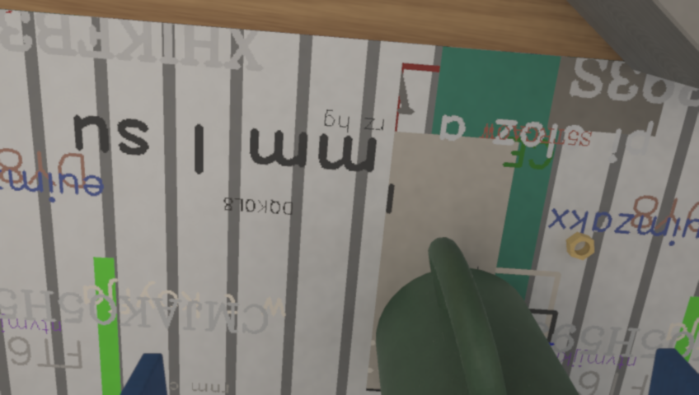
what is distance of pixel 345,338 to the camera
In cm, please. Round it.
Approximately 26 cm.

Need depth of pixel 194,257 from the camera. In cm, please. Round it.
Approximately 25 cm.

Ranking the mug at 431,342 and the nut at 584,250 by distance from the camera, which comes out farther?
The nut.

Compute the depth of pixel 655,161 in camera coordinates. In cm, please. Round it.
Approximately 24 cm.

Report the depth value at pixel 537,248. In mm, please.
Approximately 250 mm.

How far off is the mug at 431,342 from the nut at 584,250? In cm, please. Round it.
Approximately 8 cm.

